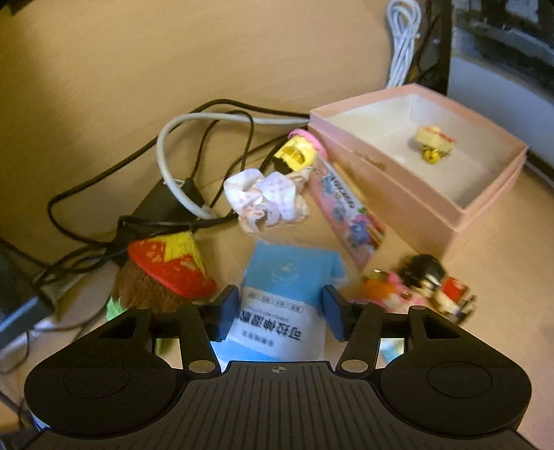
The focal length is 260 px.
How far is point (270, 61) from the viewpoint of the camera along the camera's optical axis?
245 mm

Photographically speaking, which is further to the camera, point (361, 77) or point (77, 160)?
point (361, 77)

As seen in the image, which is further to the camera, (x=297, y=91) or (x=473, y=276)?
(x=297, y=91)

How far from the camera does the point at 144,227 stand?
215 millimetres

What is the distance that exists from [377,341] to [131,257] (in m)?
0.161

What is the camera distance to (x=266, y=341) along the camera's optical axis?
132mm

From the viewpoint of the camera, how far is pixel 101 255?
221 millimetres

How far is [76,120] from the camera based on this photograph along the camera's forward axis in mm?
172

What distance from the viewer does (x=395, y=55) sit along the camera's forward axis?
300 mm

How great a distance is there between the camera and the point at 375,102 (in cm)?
29.0

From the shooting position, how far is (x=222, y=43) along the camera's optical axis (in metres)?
0.207

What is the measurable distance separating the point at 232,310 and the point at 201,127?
0.687 feet

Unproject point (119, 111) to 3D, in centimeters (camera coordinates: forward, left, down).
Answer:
(19.4, 15.2, -11.0)

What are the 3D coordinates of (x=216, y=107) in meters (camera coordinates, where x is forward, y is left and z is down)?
(0.244, 0.065, -0.125)

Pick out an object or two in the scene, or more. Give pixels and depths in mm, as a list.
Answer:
- blue-and-white packet [284, 295]: 147 mm

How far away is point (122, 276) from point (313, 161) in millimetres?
203

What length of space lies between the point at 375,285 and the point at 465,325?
0.278 feet

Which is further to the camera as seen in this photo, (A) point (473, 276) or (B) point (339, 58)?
(B) point (339, 58)
